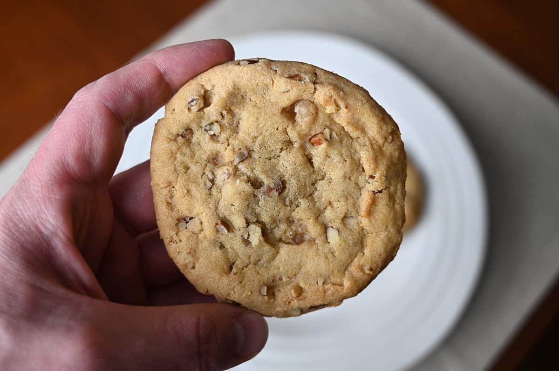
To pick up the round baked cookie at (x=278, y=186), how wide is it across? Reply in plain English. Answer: The estimated width of the round baked cookie at (x=278, y=186) is 0.081 m.
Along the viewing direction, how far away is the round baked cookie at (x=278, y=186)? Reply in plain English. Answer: In this image, the depth of the round baked cookie at (x=278, y=186) is roughly 0.207 m.
